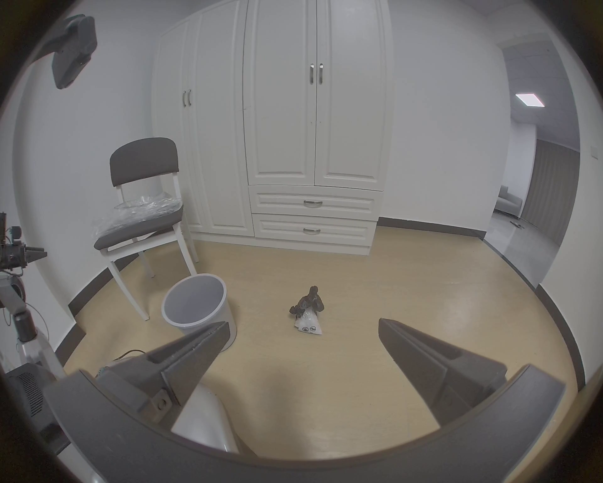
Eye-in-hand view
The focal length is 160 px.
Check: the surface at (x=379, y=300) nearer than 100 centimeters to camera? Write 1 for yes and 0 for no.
1
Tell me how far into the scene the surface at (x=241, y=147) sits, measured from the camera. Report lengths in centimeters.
82.0 centimeters
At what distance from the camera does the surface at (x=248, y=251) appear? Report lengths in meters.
1.117 meters
